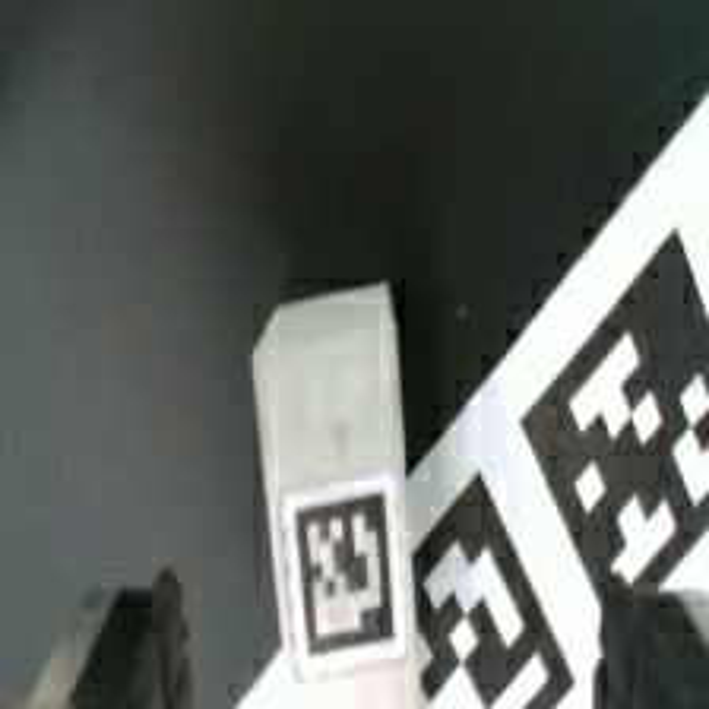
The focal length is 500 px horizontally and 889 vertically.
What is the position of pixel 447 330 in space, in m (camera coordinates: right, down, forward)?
(0.024, -0.003, 0.133)

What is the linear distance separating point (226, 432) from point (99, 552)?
4.2 cm

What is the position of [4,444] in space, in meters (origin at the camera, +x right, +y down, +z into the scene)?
(-0.098, 0.015, 0.138)

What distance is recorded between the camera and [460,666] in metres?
0.145

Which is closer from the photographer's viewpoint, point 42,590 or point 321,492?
point 321,492

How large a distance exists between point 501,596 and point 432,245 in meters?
0.060

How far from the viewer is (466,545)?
0.140 metres

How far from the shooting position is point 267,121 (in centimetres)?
12.6

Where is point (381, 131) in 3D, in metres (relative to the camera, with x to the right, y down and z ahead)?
(0.006, -0.031, 0.126)

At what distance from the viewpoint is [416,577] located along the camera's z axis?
14.2 cm

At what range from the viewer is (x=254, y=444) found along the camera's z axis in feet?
0.451

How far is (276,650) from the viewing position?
146 mm

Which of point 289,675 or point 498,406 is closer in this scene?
point 289,675

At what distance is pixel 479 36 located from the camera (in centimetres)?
12.3

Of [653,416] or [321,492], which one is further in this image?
[653,416]

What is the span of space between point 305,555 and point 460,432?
49 mm

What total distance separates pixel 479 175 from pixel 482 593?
0.066 metres

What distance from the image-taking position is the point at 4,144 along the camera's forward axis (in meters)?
0.127

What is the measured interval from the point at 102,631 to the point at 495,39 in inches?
4.28

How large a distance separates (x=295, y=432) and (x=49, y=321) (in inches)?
2.98

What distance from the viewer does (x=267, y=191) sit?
128mm
